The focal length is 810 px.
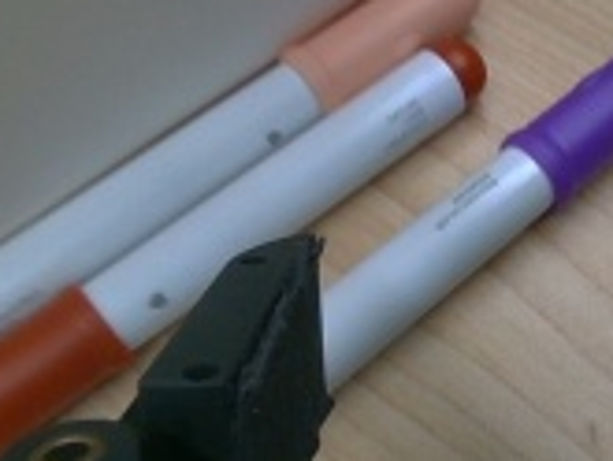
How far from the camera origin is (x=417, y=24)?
166 millimetres

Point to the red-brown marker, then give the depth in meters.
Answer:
(154,299), 0.147 meters

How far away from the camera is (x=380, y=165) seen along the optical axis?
15.9 centimetres

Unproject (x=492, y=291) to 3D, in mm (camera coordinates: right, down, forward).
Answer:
(36, 12, 153)

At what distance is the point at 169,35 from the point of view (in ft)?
0.476

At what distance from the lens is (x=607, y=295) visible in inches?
5.87

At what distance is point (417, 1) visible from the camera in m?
0.167

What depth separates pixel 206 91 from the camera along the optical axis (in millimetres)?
162

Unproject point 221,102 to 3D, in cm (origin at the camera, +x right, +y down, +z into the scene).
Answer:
(-1.6, -2.5, 16.4)

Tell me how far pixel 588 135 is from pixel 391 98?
3.9 centimetres

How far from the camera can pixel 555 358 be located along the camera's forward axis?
145 millimetres

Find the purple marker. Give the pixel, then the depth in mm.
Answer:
[495, 206], 146 mm

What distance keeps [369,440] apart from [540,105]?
8.0cm

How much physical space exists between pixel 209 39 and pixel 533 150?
6.3 centimetres

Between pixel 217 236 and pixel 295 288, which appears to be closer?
pixel 295 288

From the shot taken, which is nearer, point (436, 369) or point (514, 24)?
point (436, 369)

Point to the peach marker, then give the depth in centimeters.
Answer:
[180, 172], 15.8 centimeters

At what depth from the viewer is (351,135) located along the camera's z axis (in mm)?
156

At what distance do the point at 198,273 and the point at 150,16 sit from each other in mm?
44

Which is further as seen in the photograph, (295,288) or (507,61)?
(507,61)
